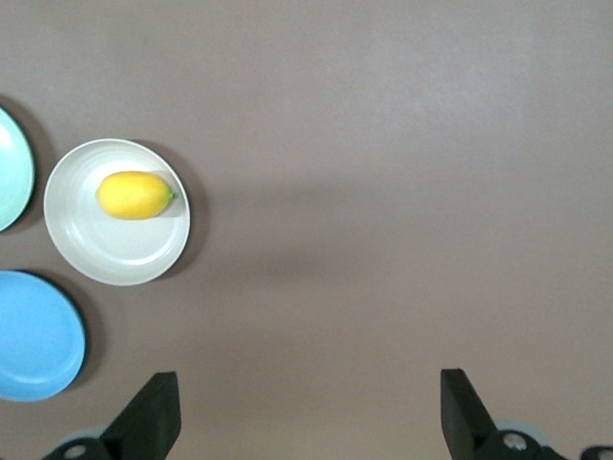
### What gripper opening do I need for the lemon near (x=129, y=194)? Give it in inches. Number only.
2

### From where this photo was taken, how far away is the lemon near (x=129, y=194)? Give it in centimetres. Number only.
54

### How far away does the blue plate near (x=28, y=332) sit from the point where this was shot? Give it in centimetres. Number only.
65

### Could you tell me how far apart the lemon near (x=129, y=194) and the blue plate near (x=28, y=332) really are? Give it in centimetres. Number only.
31

